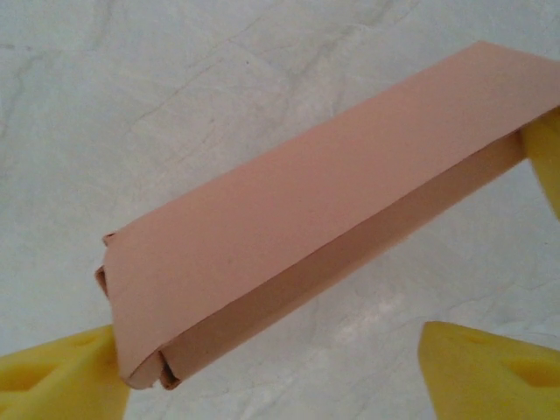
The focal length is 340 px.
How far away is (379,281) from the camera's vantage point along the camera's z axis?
0.722ft

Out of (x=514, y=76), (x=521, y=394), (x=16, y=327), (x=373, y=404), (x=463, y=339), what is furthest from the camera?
(x=373, y=404)

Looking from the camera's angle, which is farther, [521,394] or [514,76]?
[514,76]

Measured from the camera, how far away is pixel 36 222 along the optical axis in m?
0.180

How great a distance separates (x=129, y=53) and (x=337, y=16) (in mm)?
129

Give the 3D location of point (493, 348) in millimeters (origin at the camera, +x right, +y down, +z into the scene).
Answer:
(47, 30, 73)

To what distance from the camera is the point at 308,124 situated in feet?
0.694

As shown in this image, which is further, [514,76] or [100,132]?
[100,132]

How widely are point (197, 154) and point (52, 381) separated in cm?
14.9

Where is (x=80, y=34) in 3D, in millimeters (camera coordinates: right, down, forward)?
(-106, -96, 185)

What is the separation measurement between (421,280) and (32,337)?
230mm

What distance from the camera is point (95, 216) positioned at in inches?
7.33

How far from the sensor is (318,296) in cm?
21.2

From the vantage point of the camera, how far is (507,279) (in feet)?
0.790

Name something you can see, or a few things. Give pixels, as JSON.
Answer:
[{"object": "paper box", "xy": [297, 236]}]

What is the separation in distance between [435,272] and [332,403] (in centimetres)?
10.8

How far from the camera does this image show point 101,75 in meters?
0.188

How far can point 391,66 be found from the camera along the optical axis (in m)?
0.224
